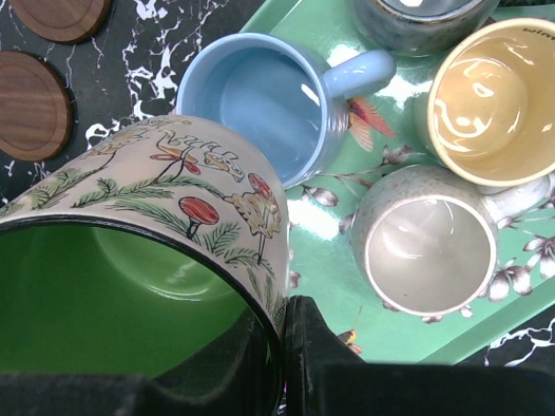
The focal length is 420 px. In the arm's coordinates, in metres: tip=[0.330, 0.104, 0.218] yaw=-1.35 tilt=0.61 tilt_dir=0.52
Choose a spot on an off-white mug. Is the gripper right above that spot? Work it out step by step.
Off-white mug: at (504, 115)
Where the gripper would land: (335, 205)
Error right in the image ≈ 0.116 m
Error up in the image ≈ 0.070 m
Image right, in the arm's axes = (cos(yaw), sin(yaw)) = (cos(-1.35), sin(-1.35)) = (0.219, -0.976)
Image up, in the arm's axes = (-sin(yaw), cos(yaw)) = (0.976, 0.219)
Move = error right × image right + error up × image up = 0.116 × (0.219, -0.976) + 0.070 × (0.976, 0.219) = (0.094, -0.098) m
Target = tip + move = (0.330, 0.104) + (0.094, -0.098) = (0.424, 0.006) m
Distance to move = √(0.094² + (-0.098)²) = 0.136 m
Lined up (within 0.02 m)? 0.136 ≥ 0.02, so no
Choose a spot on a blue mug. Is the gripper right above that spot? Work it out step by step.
Blue mug: at (270, 89)
Where the gripper would land: (335, 205)
Error right in the image ≈ -0.051 m
Error up in the image ≈ 0.087 m
Image right, in the arm's axes = (cos(yaw), sin(yaw)) = (cos(-1.35), sin(-1.35)) = (0.219, -0.976)
Image up, in the arm's axes = (-sin(yaw), cos(yaw)) = (0.976, 0.219)
Move = error right × image right + error up × image up = -0.051 × (0.219, -0.976) + 0.087 × (0.976, 0.219) = (0.074, 0.069) m
Target = tip + move = (0.330, 0.104) + (0.074, 0.069) = (0.404, 0.173) m
Distance to move = √(0.074² + 0.069²) = 0.101 m
Lined up (within 0.02 m)? 0.101 ≥ 0.02, so no
